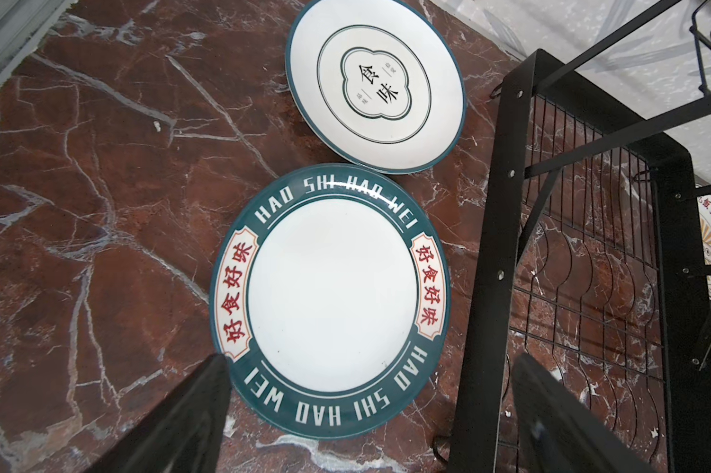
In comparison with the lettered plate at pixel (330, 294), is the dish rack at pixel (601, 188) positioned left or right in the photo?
Right
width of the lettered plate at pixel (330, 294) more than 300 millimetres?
No
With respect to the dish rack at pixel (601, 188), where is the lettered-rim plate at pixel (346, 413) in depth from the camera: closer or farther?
Closer
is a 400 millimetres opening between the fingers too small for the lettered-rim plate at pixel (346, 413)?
No
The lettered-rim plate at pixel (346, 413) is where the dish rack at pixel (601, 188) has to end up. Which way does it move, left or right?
Left
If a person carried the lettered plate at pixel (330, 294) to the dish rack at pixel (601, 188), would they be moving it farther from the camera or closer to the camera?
Farther
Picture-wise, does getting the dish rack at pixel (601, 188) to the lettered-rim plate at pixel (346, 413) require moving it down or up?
Down
